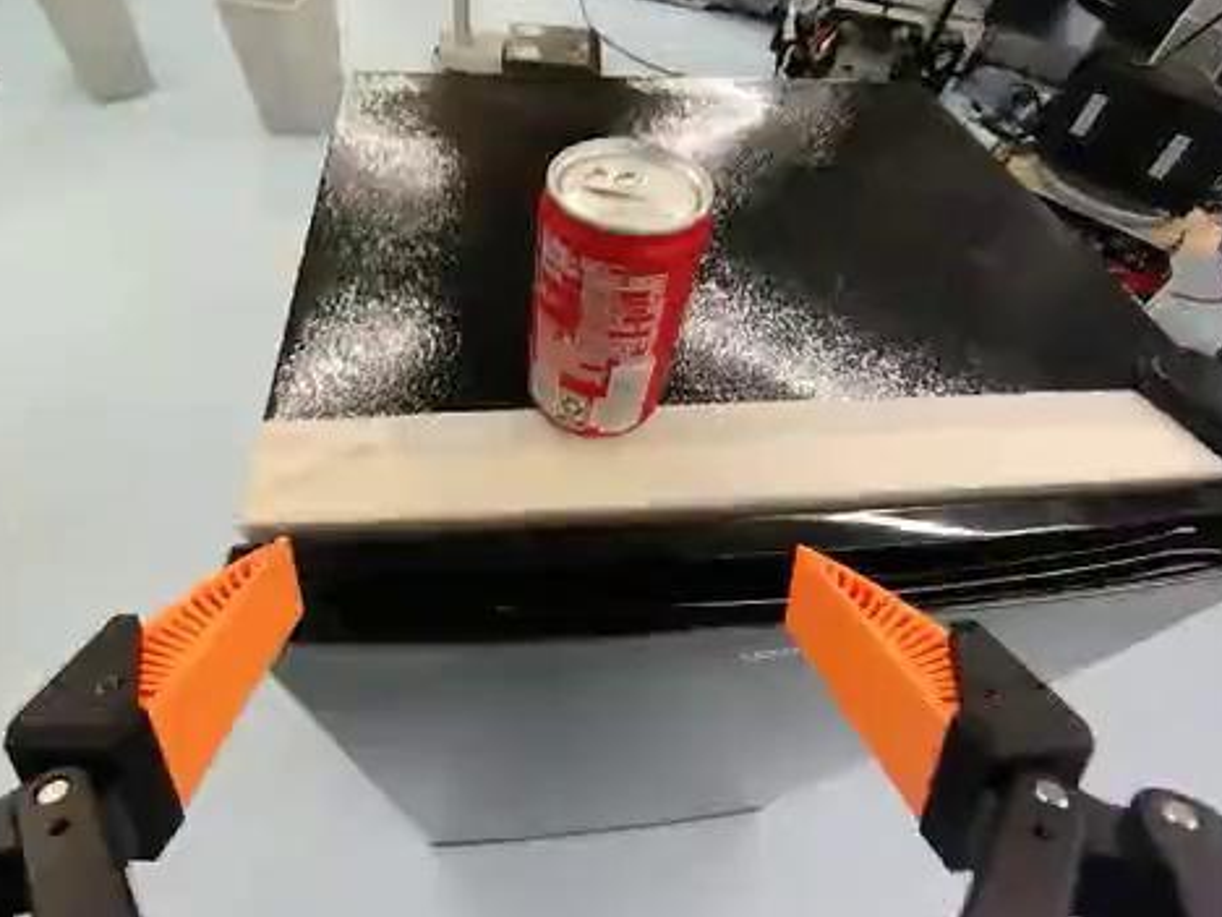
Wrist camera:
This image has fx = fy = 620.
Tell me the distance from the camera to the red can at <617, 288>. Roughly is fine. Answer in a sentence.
Relative to the camera, the red can at <617, 288> sits at a depth of 21 centimeters.

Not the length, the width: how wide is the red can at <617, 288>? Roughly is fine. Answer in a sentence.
The red can at <617, 288> measures 6 centimeters across.

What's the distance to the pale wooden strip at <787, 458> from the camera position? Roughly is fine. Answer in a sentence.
The distance from the camera to the pale wooden strip at <787, 458> comes out to 27 centimeters.

